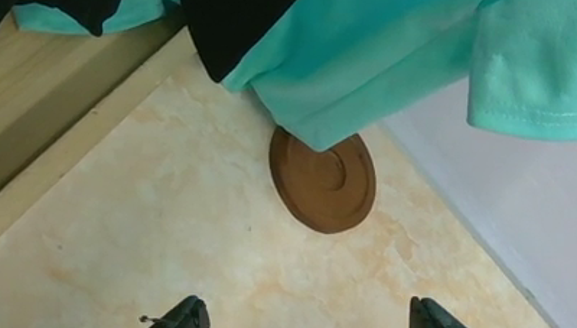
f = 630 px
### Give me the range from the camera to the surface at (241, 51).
Looks like 333 mm.

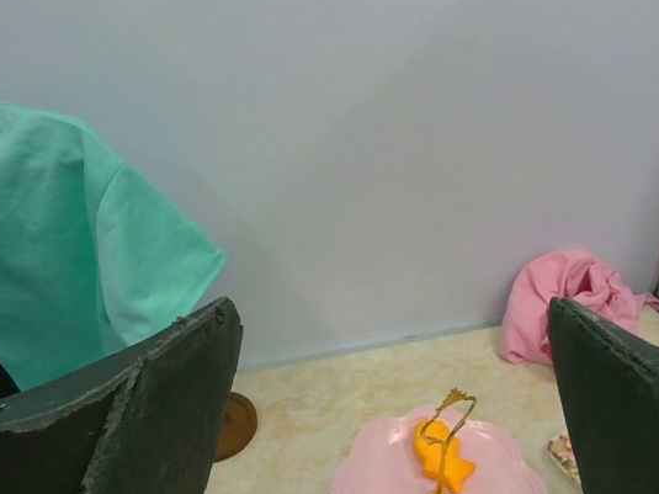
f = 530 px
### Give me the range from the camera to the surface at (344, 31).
Looks like 641 mm.

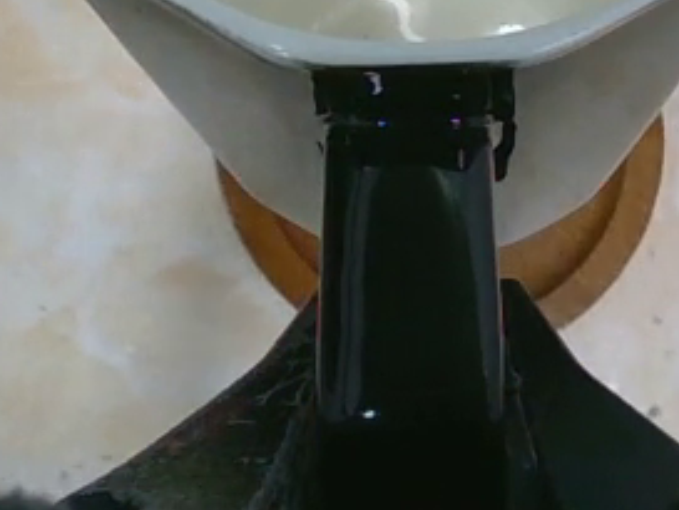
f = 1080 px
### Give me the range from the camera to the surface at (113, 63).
Looks like 260 mm.

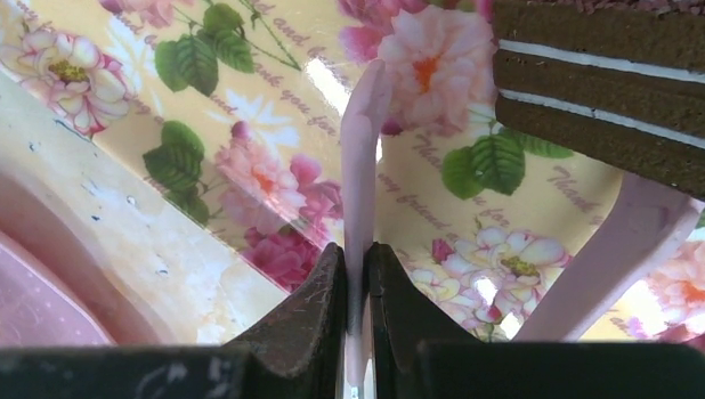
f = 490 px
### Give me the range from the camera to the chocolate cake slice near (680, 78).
Looks like 72 mm.

